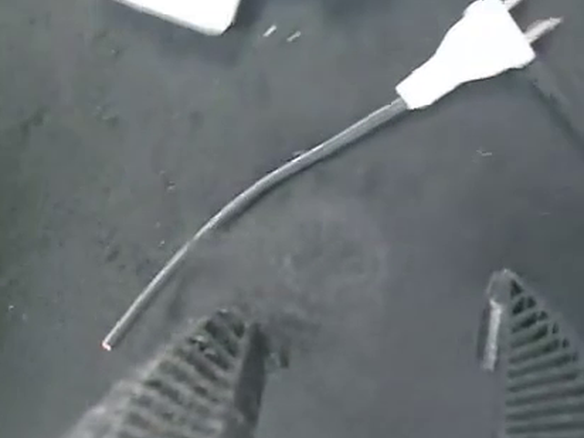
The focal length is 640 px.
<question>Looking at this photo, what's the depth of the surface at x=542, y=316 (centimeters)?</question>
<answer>11.5</answer>
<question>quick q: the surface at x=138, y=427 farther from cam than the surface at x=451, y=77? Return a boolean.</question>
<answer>False</answer>
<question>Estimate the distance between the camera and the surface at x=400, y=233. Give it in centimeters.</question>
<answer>21.7</answer>
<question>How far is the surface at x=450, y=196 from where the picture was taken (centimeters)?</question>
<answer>21.5</answer>
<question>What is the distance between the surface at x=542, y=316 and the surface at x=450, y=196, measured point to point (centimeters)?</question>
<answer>10.3</answer>
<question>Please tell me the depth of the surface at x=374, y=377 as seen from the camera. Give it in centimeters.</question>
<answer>22.2</answer>
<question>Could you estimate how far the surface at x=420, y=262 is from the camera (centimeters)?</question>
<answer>21.8</answer>
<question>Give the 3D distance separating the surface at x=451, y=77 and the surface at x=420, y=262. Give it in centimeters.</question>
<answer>6.3</answer>
